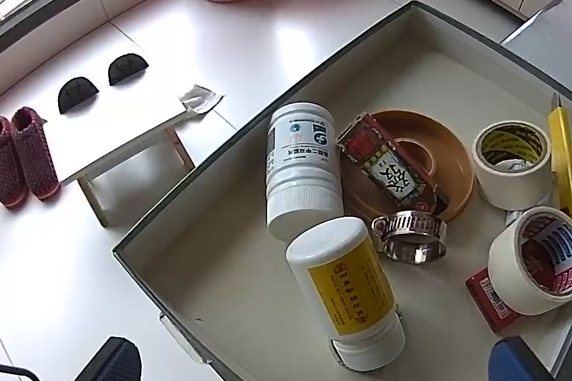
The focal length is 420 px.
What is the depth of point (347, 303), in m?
0.160
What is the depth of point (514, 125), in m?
0.226
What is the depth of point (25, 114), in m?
0.816
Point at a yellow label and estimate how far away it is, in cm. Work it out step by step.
Pixel: (351, 284)
Edges: (324, 304), (383, 274)
Size in pixels = √((383 - 324)² + (304 - 274)²) = 66 px
Physical size ≈ 2.7 cm
Depth = focal length · physical size / size in pixels = 420 · 2.7 / 66 = 17.2 cm
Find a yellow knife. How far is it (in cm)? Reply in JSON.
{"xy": [558, 116], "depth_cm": 24.4}
